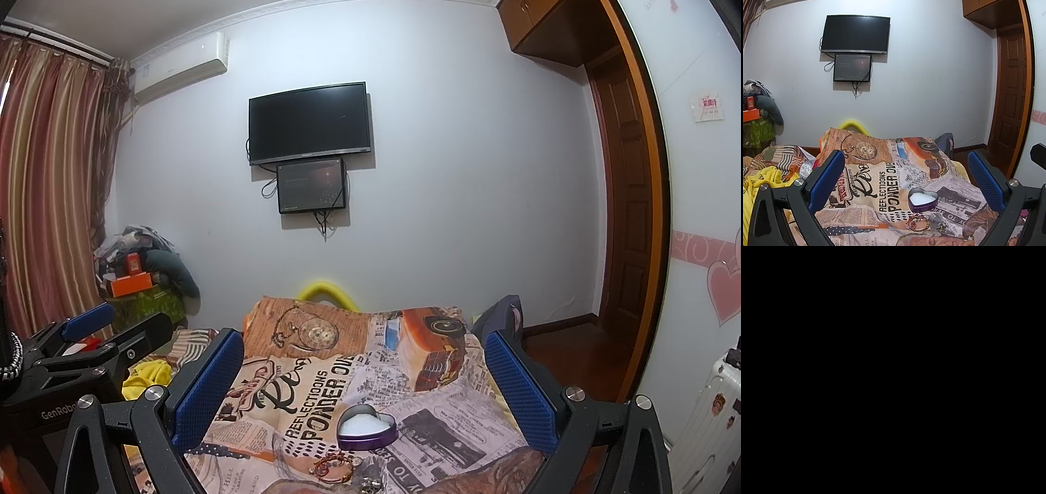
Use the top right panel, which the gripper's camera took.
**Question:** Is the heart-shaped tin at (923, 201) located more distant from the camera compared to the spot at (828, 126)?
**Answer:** No

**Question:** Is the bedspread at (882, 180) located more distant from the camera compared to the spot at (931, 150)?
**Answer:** No

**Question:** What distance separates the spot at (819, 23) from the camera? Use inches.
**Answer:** 49 in

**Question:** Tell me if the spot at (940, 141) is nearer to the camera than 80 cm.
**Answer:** No

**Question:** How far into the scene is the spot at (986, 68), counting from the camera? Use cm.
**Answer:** 185 cm

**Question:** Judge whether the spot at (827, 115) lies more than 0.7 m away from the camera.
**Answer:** Yes

